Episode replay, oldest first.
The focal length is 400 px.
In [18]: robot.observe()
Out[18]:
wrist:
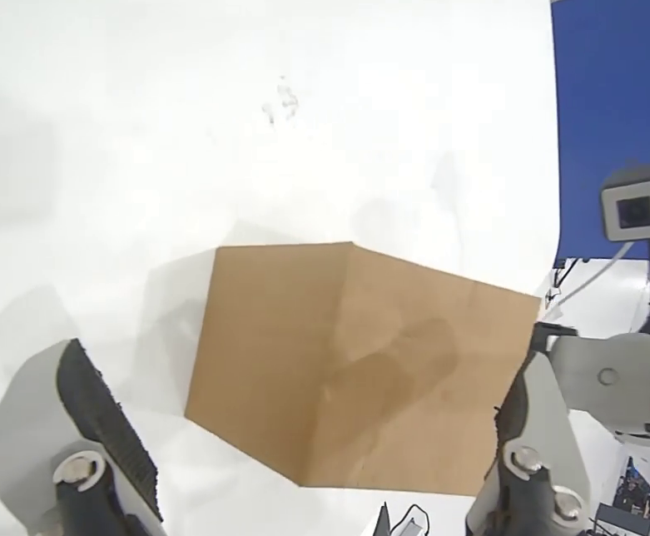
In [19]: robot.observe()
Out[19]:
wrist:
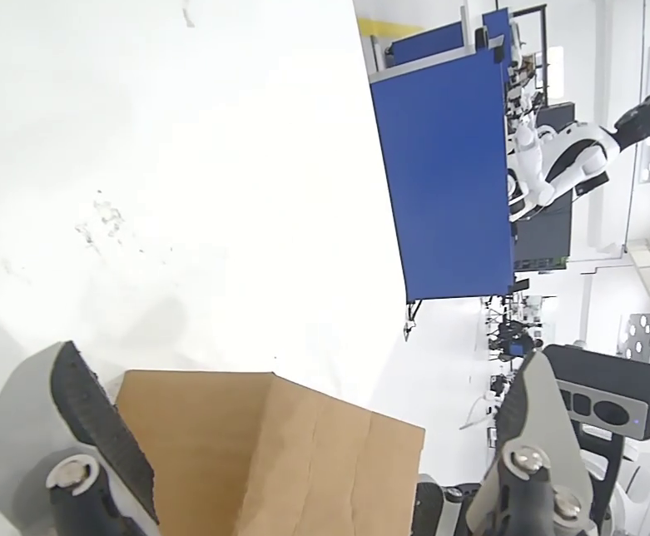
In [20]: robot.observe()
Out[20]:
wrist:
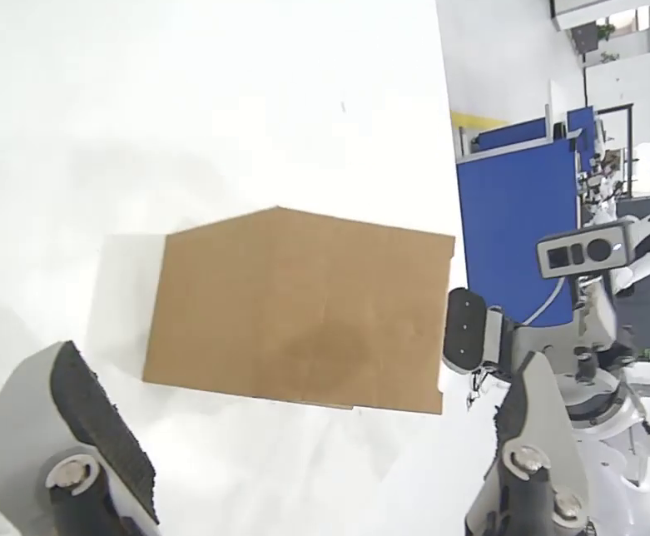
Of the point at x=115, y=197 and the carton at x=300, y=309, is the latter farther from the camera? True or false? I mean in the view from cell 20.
false
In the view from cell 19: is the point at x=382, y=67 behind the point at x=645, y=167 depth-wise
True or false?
false
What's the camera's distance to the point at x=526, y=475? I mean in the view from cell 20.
77 mm
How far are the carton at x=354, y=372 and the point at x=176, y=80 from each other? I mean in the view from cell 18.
134 mm
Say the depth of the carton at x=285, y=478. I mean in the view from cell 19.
121 mm
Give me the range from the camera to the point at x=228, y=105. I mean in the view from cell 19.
267 mm
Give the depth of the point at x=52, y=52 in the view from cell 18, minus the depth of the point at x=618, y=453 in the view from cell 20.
-180 mm
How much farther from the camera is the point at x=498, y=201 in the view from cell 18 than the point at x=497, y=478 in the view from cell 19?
315 mm
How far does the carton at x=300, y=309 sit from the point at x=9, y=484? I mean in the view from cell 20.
112 mm
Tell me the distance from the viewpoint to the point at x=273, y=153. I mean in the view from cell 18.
205 mm
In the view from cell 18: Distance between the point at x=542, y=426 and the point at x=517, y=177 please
384 mm
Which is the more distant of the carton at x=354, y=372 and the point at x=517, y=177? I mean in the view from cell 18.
the point at x=517, y=177
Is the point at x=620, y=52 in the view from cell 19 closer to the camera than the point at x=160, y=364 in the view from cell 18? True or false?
false
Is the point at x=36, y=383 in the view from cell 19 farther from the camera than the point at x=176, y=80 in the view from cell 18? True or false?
false
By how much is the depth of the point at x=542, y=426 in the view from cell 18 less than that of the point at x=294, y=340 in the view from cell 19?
217 mm
